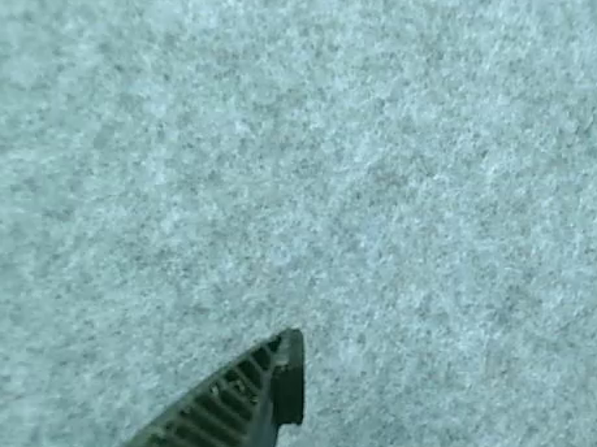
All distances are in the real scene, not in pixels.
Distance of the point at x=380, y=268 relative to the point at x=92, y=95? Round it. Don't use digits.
Nine centimetres.
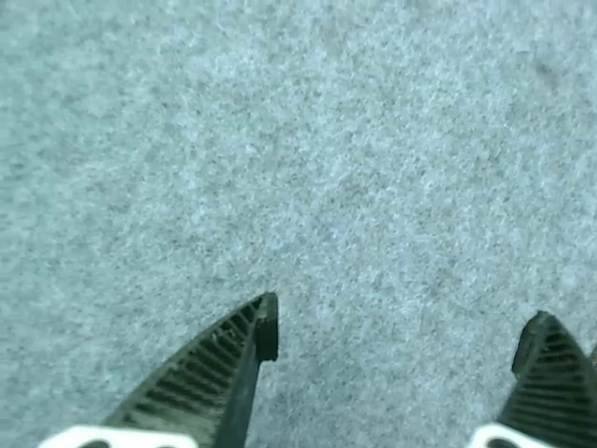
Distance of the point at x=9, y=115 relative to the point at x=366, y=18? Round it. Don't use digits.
Fourteen centimetres.
